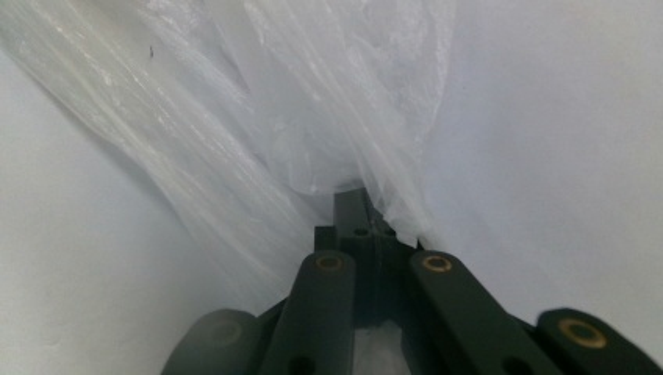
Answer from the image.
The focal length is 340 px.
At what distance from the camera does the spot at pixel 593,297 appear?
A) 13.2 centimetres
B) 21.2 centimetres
A)
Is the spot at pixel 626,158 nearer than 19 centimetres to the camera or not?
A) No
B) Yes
B)
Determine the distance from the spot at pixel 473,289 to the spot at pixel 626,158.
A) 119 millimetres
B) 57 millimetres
A)
